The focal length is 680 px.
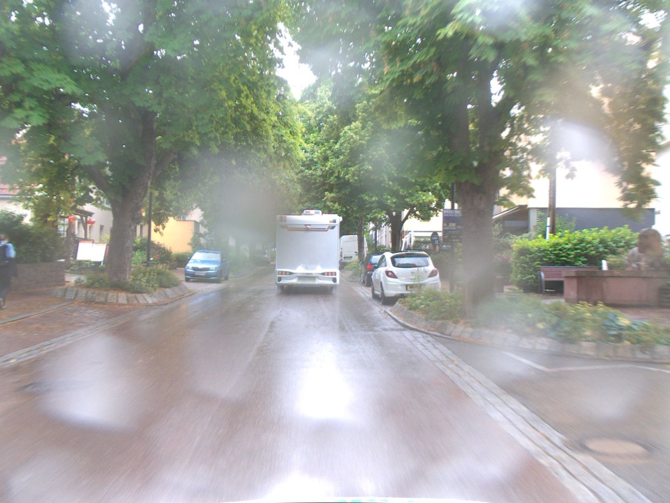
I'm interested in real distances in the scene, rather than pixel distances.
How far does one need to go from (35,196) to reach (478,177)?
58.2ft

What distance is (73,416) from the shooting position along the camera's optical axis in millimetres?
6205

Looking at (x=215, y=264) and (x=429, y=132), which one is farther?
(x=215, y=264)

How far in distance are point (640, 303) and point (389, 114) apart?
7934 millimetres

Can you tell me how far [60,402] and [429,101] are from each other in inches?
363

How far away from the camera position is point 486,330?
38.0 feet

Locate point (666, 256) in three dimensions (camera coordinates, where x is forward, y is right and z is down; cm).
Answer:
(1792, 873, 12)

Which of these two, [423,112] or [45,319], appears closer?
[423,112]

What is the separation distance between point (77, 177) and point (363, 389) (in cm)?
1489

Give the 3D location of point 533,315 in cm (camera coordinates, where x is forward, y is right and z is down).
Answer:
(1131, 331, 102)

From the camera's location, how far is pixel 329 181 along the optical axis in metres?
32.2

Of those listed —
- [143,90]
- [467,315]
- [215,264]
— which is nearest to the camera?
[467,315]

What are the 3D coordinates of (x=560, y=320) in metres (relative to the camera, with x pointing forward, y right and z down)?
(10.85, 3.61, 1.06)

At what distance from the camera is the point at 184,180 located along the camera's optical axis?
73.7 feet

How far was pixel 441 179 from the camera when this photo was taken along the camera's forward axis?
14210 mm

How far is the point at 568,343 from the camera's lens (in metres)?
10.5

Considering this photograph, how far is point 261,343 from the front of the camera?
36.4 ft

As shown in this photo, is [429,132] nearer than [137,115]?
Yes

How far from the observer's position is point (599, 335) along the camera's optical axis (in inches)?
411

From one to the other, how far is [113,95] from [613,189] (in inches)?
957

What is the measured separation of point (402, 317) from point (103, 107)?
9.98 metres

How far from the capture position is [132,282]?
18602 millimetres

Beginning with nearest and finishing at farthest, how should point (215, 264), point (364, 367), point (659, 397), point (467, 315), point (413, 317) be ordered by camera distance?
point (659, 397), point (364, 367), point (467, 315), point (413, 317), point (215, 264)
